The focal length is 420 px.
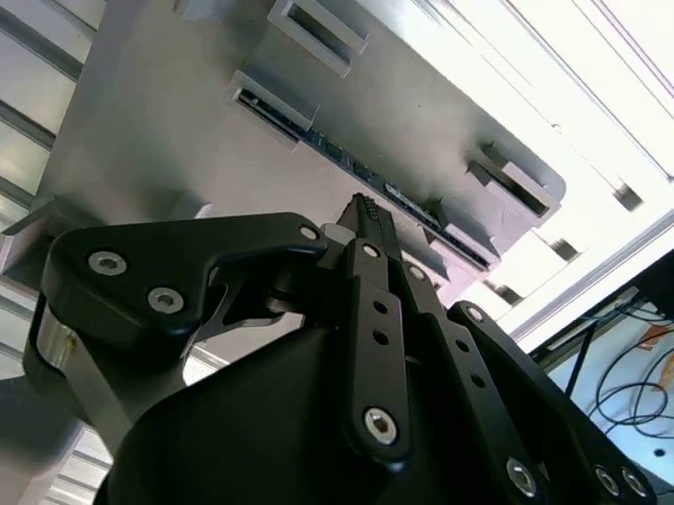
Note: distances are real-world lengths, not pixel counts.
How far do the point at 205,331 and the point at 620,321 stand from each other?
4.316ft

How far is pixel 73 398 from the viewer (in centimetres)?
8.5

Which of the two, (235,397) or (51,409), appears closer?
(235,397)

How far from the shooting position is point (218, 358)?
27.6 cm

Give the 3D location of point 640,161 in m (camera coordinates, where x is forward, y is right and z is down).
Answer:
(0.202, 0.150, -0.043)

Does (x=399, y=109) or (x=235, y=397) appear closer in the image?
(x=235, y=397)

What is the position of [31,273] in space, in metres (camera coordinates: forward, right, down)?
(0.200, -0.148, 0.012)

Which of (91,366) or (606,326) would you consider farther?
(606,326)

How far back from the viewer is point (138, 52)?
178 mm

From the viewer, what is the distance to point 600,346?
3.856 ft

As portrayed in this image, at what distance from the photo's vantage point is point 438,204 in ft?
0.678

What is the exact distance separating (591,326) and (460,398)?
46.21 inches

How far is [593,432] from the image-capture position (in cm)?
9.1

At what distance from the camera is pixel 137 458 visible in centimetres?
5.3

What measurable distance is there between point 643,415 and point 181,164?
5.385ft

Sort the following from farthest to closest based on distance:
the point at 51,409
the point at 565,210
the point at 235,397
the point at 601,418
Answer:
the point at 601,418 → the point at 565,210 → the point at 51,409 → the point at 235,397

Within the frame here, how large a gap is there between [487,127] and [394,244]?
8.8cm

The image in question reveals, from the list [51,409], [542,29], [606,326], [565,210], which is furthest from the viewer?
[606,326]

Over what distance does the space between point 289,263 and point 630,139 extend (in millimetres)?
184

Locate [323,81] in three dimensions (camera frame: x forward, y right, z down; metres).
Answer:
(0.181, -0.005, -0.073)

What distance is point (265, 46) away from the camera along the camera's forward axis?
0.175 m

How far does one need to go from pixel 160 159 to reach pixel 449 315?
0.509ft

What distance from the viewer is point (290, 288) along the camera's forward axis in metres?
0.114
